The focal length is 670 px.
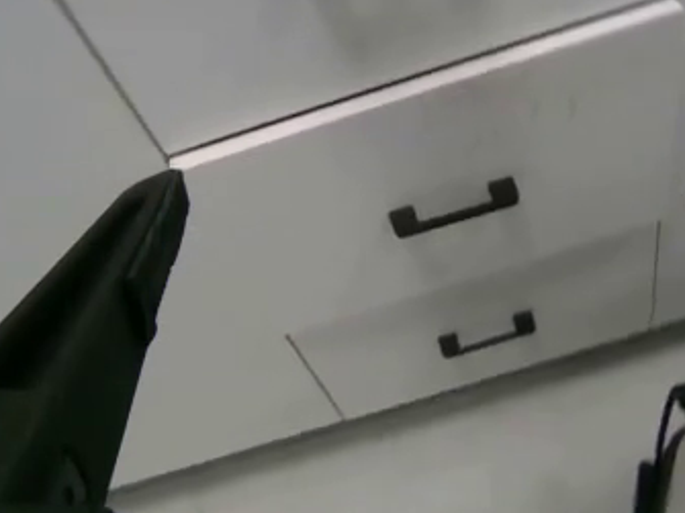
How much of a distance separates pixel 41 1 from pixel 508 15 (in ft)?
0.937

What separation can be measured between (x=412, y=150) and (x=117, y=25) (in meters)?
0.210

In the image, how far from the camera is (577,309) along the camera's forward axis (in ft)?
2.265

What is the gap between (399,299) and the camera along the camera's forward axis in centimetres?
63.0

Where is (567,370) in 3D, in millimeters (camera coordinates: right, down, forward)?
(286, 145, 838)

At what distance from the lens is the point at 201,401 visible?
2.347 feet

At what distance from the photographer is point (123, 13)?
0.409 m

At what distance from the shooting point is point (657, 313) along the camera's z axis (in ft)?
2.360

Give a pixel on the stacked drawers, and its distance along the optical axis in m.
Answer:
(450,211), 0.539 m

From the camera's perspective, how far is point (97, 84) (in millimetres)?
443

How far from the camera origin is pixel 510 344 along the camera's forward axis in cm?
71.6

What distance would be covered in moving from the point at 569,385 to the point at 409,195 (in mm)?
435

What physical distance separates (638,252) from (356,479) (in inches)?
17.25

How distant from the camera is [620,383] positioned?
0.809 meters

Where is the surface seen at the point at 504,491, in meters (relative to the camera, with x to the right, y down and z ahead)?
(0.189, 0.273, 0.781)

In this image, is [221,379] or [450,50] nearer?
[450,50]

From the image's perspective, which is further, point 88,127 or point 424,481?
point 424,481
